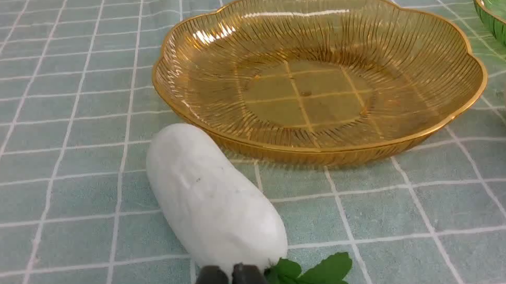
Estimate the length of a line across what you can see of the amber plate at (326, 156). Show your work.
Physical size ≈ 23.3 cm
Opposite edges: (152, 79), (486, 79)
Apparent size = 486 − 152 = 334 px
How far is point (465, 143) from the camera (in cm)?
33.3
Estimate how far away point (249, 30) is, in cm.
44.1
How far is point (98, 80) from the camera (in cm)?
43.5
